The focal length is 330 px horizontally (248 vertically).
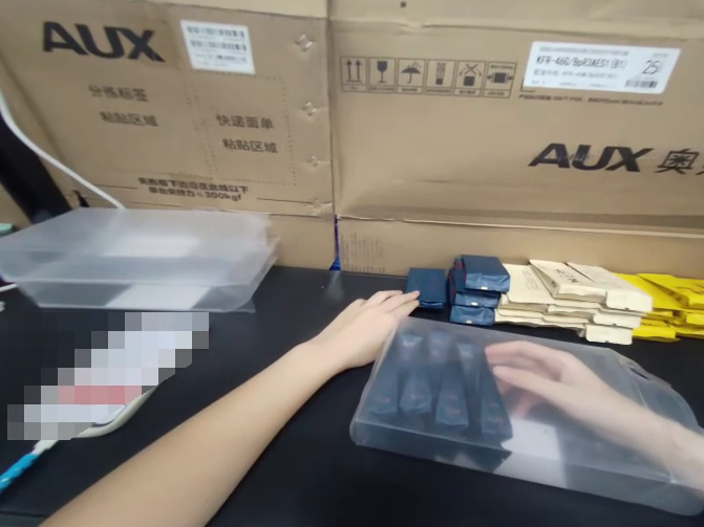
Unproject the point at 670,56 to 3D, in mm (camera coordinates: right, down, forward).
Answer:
(311, -269, 280)

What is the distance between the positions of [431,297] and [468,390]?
187 millimetres

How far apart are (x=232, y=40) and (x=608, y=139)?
0.416m

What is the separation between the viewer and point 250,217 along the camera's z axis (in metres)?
0.476

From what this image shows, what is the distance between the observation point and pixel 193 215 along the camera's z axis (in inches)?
18.92

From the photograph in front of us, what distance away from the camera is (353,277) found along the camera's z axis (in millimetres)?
556

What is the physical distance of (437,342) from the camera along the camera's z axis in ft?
1.015

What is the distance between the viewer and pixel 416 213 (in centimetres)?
44.8

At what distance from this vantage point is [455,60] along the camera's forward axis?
324 mm

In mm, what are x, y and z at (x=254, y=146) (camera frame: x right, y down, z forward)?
(-113, -187, 430)

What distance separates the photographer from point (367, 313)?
363 millimetres

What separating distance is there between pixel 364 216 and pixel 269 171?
0.140 m

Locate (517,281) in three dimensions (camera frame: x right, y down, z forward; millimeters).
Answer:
(225, 33, 417)

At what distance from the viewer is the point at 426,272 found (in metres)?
0.479

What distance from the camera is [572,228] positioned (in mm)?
412
